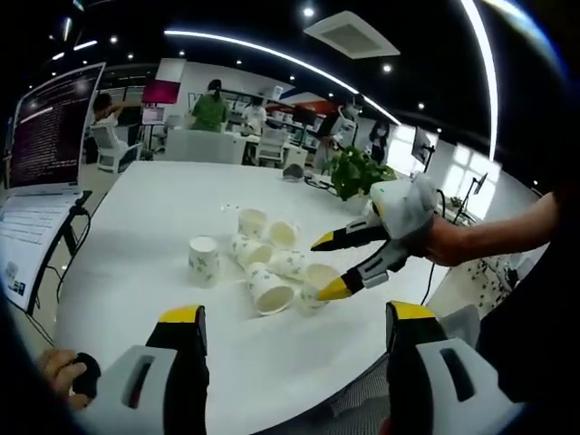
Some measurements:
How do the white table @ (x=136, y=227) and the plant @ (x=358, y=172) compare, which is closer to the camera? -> the white table
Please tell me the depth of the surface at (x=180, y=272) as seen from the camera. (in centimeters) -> around 33.1 centimeters
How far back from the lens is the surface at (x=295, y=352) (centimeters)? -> around 26.0 centimeters
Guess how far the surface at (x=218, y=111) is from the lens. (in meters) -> around 1.879 meters
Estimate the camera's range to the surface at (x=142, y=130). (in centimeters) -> around 266.1 centimeters
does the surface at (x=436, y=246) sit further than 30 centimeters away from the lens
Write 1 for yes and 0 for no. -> 0
